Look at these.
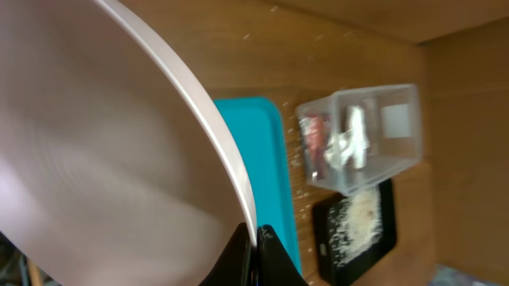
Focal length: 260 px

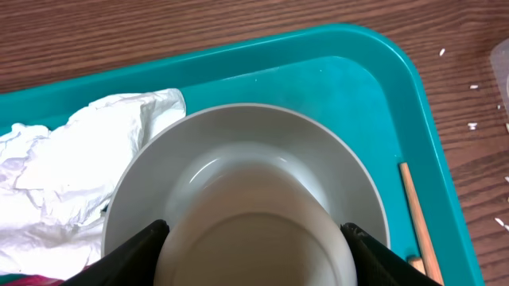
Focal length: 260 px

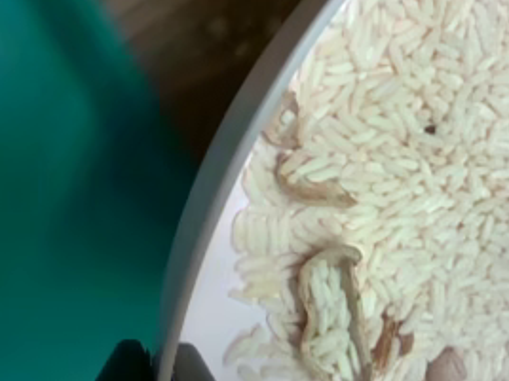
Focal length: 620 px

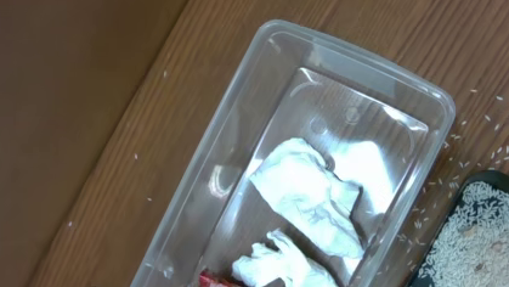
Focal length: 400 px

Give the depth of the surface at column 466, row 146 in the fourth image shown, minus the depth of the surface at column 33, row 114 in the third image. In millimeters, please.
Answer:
180 millimetres
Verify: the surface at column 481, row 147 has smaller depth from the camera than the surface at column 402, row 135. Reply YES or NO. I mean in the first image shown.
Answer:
NO
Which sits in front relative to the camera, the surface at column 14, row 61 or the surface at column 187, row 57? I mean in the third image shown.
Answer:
the surface at column 14, row 61
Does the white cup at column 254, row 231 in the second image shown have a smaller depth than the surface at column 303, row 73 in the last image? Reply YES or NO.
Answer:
YES
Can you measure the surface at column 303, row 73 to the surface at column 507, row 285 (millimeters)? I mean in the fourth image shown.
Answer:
296 millimetres
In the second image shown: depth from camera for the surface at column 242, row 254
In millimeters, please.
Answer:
68 millimetres
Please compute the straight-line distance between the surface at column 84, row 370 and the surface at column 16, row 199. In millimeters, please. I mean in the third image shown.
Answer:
64 millimetres
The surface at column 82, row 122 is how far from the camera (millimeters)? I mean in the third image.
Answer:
198 millimetres
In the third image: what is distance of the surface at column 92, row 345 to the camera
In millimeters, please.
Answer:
210 millimetres
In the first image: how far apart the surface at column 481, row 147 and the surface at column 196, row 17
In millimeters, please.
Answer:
909 millimetres
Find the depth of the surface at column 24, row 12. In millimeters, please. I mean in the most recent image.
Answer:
364 millimetres
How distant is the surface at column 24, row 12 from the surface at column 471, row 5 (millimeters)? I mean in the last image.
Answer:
417 millimetres
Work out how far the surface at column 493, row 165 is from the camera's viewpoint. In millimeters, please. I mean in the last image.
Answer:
359 millimetres
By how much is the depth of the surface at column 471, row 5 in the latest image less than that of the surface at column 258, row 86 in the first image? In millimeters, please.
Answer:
73 millimetres
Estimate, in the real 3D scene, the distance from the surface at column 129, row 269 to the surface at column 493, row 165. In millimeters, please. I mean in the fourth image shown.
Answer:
430 millimetres
